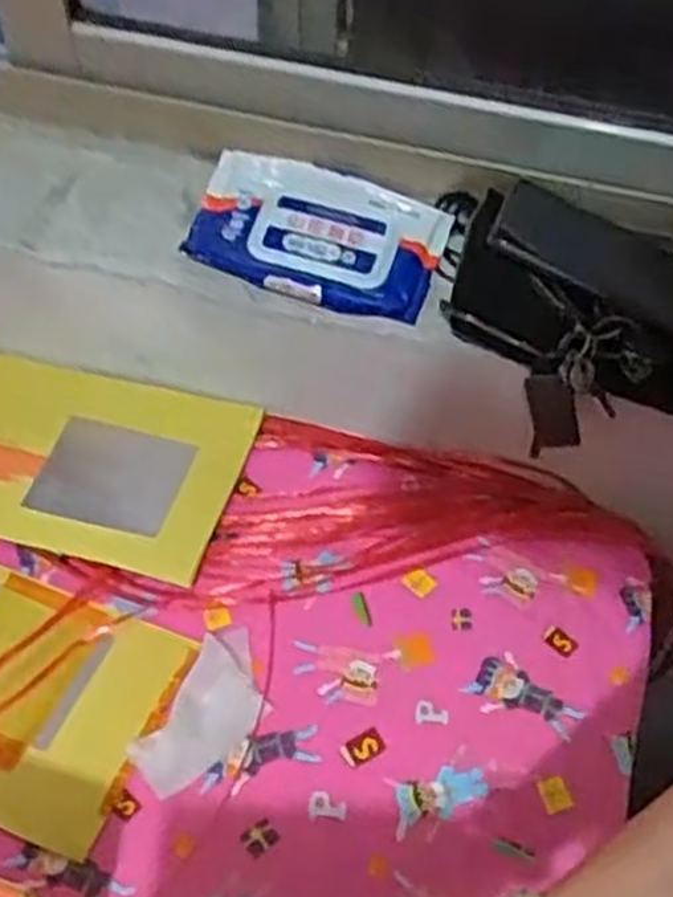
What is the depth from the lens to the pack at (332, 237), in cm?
68.5
